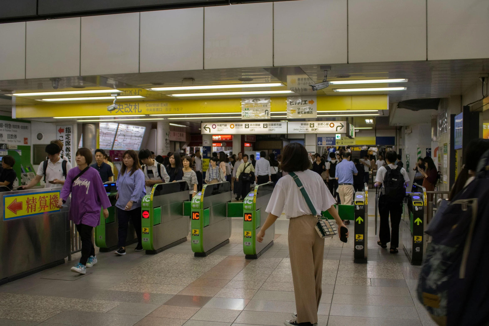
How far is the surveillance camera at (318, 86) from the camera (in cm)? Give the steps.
Edges: (310, 86), (329, 81)
Real span ≈ 34.7 cm
Span in pixels = √((329 - 310)² + (86 - 81)²) = 20 px
Focal length ≈ 410 px
Distance = focal length × real span / span in pixels = 410 × 34.7 / 20 = 711.4 cm
